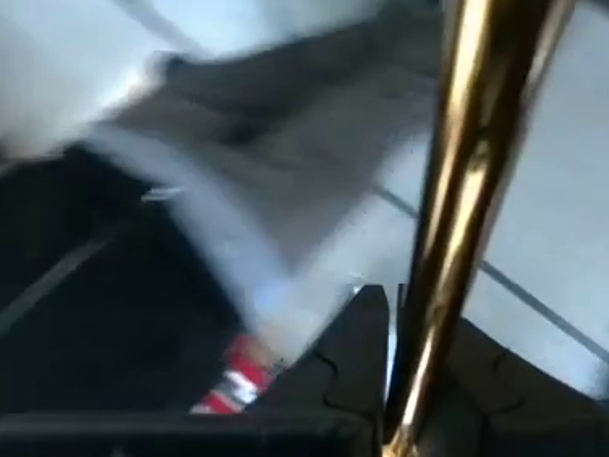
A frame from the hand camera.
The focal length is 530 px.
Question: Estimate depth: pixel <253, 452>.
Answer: 3.4 cm, roughly.

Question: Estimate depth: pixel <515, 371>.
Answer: 6.6 cm, roughly.

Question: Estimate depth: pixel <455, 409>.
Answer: 6.6 cm, roughly.

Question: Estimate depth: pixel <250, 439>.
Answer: 3.4 cm, roughly.

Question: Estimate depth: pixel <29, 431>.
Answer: 3.6 cm, roughly.

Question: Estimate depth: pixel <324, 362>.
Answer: 7.0 cm, roughly.

